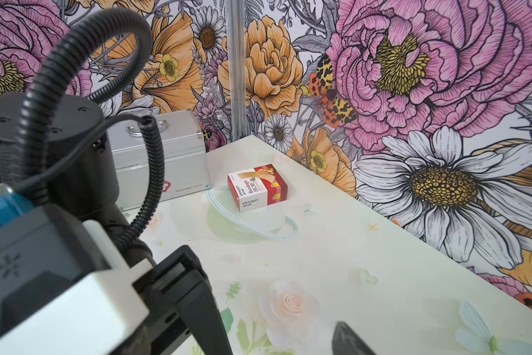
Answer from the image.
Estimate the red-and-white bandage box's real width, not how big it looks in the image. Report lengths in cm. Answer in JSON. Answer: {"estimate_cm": 13.7}
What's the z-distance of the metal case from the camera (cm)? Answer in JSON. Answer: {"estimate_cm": 62.2}
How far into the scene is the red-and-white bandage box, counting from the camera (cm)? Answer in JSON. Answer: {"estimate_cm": 60.3}
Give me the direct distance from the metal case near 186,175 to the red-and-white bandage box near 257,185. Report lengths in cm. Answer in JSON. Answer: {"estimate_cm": 18.7}
